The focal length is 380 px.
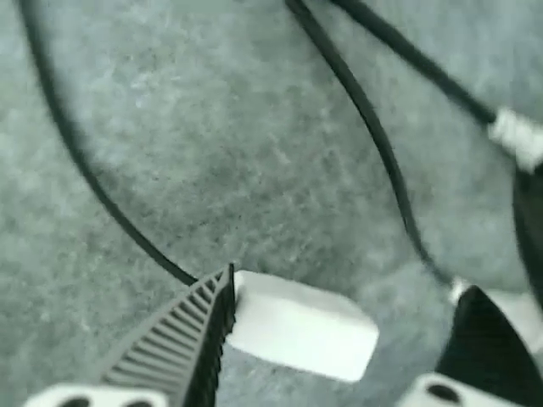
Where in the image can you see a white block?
(297, 324)

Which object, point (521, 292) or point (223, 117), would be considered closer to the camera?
point (223, 117)

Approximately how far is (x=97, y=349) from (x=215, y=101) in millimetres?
86

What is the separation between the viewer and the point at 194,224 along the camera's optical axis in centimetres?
11.9

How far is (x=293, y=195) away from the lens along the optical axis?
0.122 m

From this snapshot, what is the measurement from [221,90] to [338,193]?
0.160 ft

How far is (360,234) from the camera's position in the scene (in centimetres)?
13.1

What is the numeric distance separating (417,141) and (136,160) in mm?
86

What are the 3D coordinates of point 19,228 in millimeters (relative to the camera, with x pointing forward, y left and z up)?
(111, 69, -8)

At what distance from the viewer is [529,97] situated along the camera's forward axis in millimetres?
123

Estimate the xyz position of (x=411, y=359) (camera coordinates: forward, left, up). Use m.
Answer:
(0.157, -0.060, -0.065)

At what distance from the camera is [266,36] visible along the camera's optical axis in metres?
0.109

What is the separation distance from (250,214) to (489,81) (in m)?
0.084

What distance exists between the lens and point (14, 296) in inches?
4.51

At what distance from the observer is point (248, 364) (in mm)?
141

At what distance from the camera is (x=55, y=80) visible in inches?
4.10

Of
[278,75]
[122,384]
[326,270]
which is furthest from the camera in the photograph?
[326,270]

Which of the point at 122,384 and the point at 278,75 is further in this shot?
the point at 278,75
